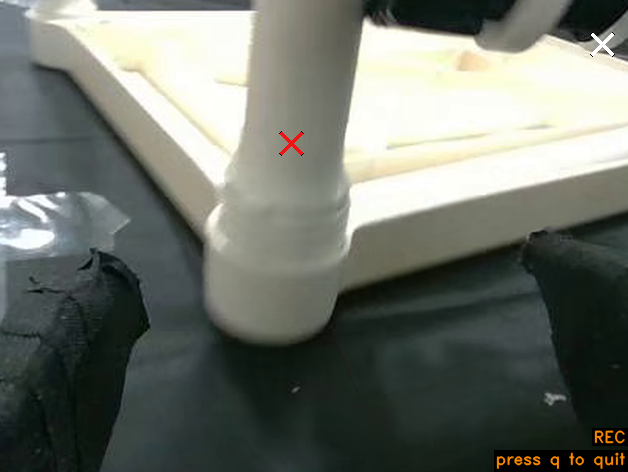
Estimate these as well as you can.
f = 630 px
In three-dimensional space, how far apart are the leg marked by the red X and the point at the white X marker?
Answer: 9.8 cm
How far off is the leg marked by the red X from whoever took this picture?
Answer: 19.7 cm
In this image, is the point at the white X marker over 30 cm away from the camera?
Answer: No
